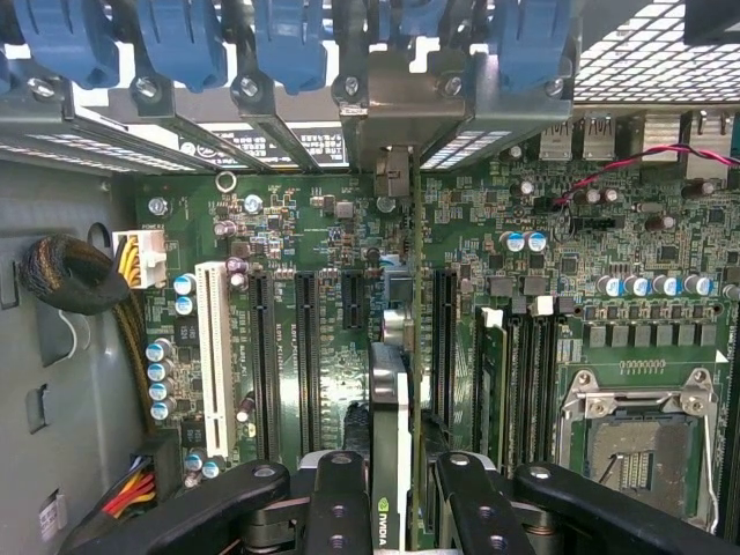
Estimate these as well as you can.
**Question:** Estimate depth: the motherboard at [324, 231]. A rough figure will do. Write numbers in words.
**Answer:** Twenty centimetres.

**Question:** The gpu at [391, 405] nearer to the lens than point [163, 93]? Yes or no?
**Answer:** No.

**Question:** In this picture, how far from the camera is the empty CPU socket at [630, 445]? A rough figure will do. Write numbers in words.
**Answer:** Twenty-two centimetres.

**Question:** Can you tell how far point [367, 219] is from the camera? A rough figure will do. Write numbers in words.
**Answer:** Twenty centimetres.

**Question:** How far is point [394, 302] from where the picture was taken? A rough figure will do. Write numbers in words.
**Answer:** Fifteen centimetres.

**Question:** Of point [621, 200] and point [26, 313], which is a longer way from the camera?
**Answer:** Point [621, 200].

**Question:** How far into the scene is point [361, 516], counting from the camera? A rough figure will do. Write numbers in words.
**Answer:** Eight centimetres.

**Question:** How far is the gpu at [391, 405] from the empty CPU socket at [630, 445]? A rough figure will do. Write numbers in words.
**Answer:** Fifteen centimetres.

